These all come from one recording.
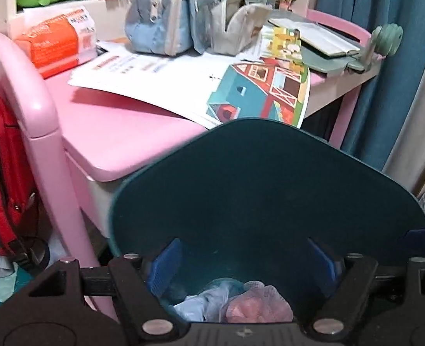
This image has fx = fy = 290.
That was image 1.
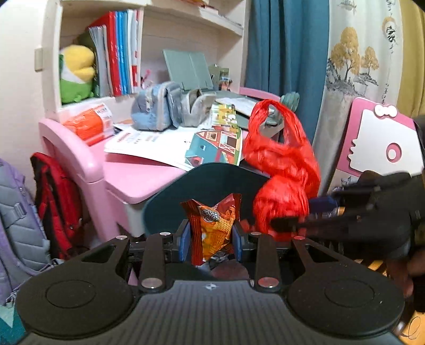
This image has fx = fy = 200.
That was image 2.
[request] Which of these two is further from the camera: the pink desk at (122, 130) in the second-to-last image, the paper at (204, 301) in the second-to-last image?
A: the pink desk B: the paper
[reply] B
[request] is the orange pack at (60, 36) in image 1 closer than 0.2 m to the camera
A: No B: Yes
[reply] A
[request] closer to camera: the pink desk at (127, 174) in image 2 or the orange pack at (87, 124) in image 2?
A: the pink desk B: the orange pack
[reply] A
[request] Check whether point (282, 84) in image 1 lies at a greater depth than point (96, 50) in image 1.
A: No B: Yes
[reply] A
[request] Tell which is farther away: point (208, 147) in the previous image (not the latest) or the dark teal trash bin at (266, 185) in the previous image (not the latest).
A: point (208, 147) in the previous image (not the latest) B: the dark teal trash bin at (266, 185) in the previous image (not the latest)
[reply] B
